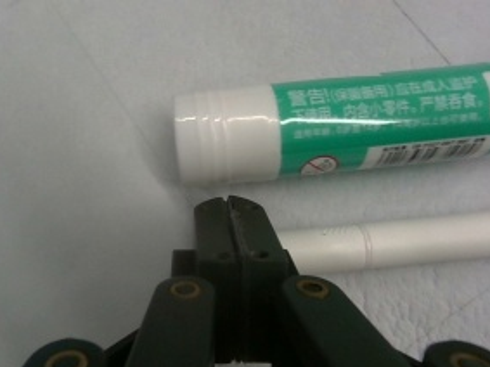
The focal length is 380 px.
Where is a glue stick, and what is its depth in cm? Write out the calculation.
Pixel: (452, 113)
Edges: (364, 76), (373, 166)
Apparent size = √((373 − 364)² + (166 − 76)²) = 90 px
Actual size ≈ 2.3 cm
Depth = focal length × actual size / apparent size = 380 × 2.3 / 90 = 9.7 cm
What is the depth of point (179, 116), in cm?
9.5
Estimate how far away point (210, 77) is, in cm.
12.1
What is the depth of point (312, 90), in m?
0.09
